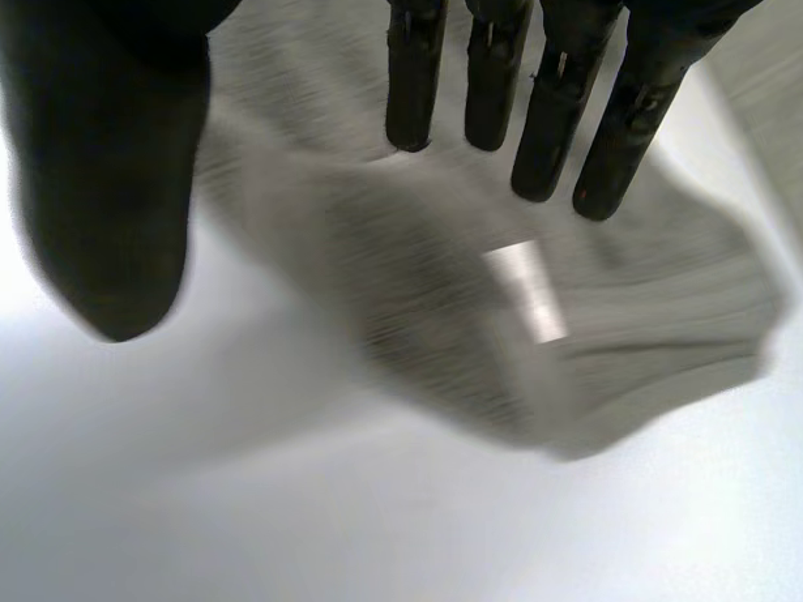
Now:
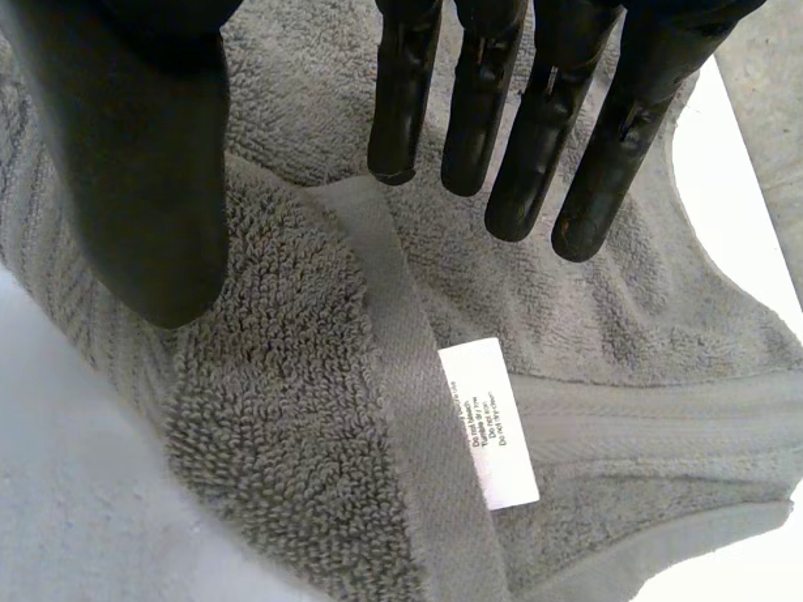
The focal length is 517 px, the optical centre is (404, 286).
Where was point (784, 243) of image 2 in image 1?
[746, 148]
